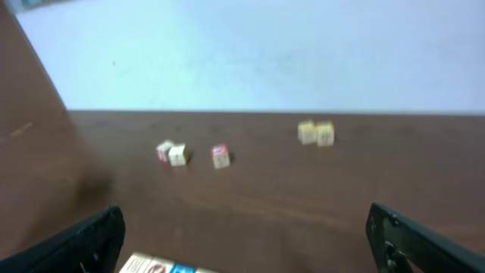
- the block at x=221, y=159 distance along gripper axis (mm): 335
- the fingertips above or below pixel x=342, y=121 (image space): below
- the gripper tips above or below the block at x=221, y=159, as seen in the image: below
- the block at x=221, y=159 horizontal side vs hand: left
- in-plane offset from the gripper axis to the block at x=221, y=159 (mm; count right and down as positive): [-38, 165]
